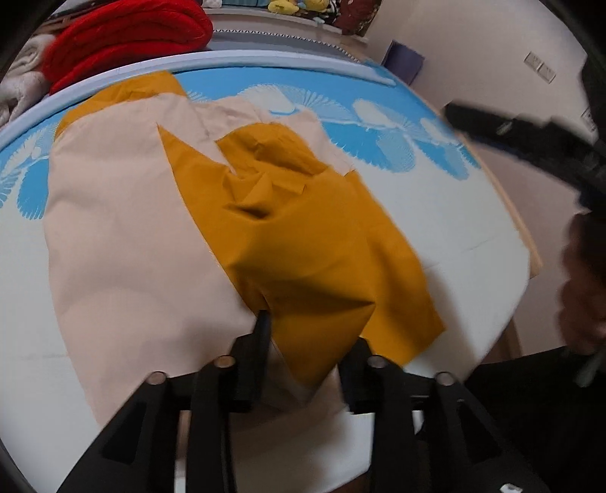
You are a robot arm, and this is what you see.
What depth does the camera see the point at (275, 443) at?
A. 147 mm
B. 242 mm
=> A
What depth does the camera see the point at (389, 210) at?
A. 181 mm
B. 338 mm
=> B
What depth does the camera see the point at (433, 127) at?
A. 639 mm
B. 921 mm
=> A
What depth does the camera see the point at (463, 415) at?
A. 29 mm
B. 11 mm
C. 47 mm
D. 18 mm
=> C
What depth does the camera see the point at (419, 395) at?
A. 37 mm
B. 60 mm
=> B
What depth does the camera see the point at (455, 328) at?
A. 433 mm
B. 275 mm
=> B
